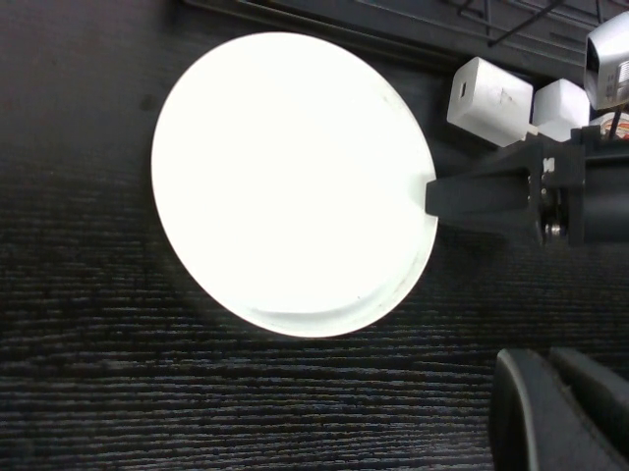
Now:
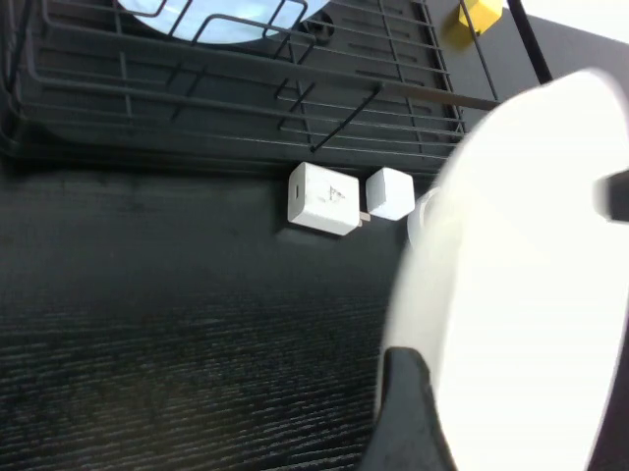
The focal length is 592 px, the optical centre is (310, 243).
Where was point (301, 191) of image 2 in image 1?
[469, 90]
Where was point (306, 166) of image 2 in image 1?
[479, 61]
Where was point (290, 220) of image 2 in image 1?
[449, 120]
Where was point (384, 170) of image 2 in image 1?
[562, 82]
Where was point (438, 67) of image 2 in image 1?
out of view
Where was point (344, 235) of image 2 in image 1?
[503, 146]
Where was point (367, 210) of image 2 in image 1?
[533, 124]
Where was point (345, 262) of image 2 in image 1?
hidden
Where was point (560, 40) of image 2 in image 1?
out of view
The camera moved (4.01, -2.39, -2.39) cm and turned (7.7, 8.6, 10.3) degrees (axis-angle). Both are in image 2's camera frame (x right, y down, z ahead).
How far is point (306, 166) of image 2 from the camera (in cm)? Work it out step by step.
Same point in image 1: (479, 61)
Lens distortion: small
Corrected for the turn = (479, 61) rotated by (-7.7, -8.6, -10.3) degrees = (357, 131)
Disparity in x = 357 − 306 = 51 px
Pixels from centre = 357 − 310 = 47 px
Depth = (focal length × move right − pixels from centre × move ahead) ÷ disparity = (592 × 4.01 − 47 × (-2.39)) ÷ 51 = (2373.92 − (-112.33)) ÷ 51 = 2486.25 ÷ 51 = 48.8 cm
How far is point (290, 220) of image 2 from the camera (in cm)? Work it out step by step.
Same point in image 1: (449, 120)
Lens distortion: small
Corrected for the turn = (449, 120) rotated by (-7.7, -8.6, -10.3) degrees = (340, 189)
Disparity in x = 340 − 290 = 50 px
Pixels from centre = 340 − 310 = 30 px
Depth = (focal length × move right − pixels from centre × move ahead) ÷ disparity = (592 × 4.01 − 30 × (-2.39)) ÷ 50 = (2373.92 − (-71.7)) ÷ 50 = 2445.62 ÷ 50 = 48.9 cm
